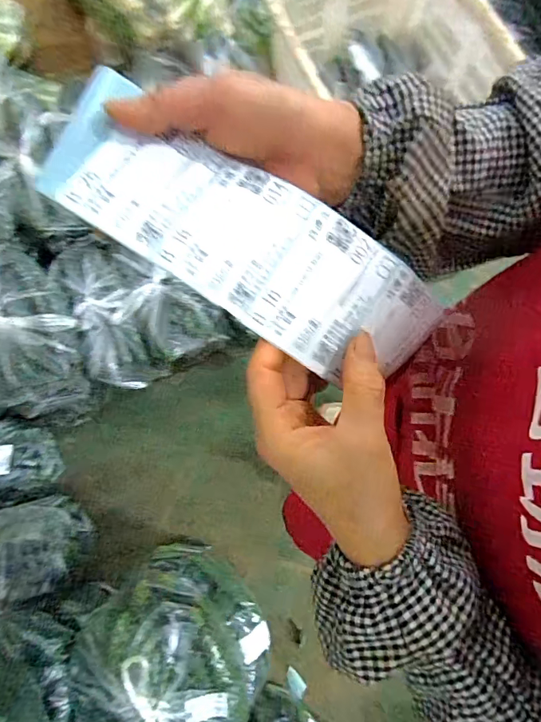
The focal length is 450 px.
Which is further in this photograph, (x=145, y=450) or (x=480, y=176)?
(x=145, y=450)

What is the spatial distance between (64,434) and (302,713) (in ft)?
2.905

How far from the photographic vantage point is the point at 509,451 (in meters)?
0.221

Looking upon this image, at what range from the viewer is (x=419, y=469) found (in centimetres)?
38.0

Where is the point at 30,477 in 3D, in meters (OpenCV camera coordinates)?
(-0.590, 0.286, 1.096)

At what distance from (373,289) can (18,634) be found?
94.2 cm

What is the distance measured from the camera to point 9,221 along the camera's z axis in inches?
40.94

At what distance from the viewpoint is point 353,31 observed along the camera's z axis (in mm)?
1264

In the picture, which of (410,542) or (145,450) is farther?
(145,450)

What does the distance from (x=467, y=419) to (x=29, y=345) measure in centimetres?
95.3

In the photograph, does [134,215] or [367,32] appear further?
[367,32]

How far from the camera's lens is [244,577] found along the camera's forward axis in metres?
1.148

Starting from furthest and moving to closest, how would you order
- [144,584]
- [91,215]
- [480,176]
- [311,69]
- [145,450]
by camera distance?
[145,450] > [311,69] > [144,584] > [480,176] > [91,215]

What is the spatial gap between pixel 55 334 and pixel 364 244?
939mm

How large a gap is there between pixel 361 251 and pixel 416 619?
0.176m

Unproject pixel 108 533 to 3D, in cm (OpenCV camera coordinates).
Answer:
(-42.5, 45.0, 116.4)

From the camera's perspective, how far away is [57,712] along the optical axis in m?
0.755

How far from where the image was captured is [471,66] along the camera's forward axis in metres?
1.161

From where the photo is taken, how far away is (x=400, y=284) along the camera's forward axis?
0.763 ft

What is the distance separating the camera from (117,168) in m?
0.214

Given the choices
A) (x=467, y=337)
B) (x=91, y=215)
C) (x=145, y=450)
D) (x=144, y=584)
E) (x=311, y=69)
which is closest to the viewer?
(x=91, y=215)

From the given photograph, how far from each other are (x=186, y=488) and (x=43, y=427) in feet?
1.301

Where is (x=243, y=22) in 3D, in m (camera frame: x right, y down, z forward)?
(-0.080, -1.013, 1.334)
